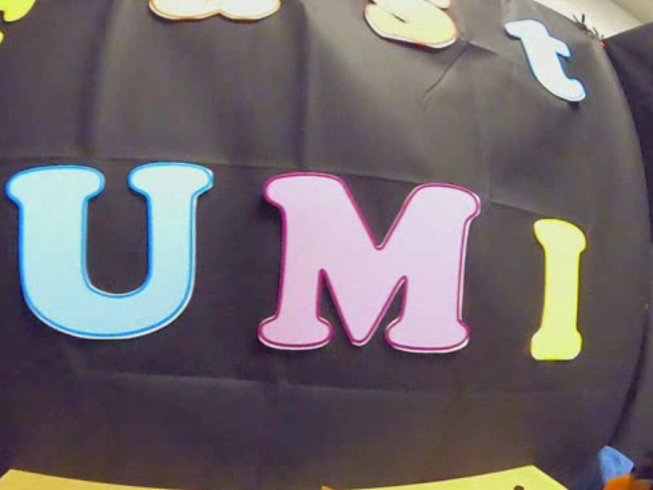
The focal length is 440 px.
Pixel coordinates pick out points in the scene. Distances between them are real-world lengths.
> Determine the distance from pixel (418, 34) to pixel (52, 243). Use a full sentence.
Measured in 3D, the distance from pixel (418, 34) to pixel (52, 243) is 78.9cm.
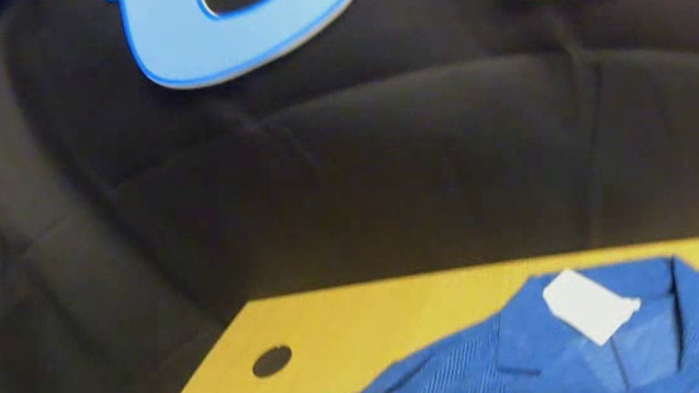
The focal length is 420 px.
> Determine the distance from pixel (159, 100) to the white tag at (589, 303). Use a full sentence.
Measured in 3D, the distance from pixel (159, 100) to the white tag at (589, 303) is 59.0cm.
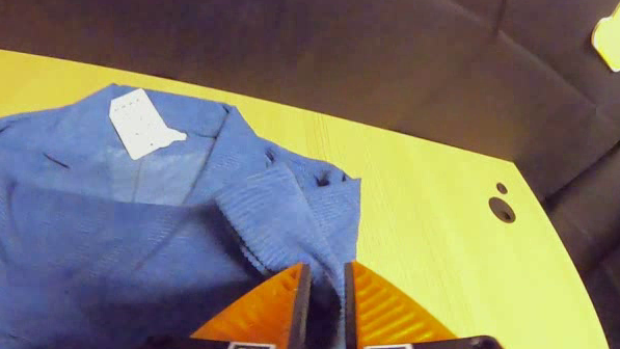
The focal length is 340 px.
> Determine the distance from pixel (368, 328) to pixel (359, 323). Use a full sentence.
Measured in 3D, the distance from pixel (368, 328) to pixel (359, 323) is 0.4cm.
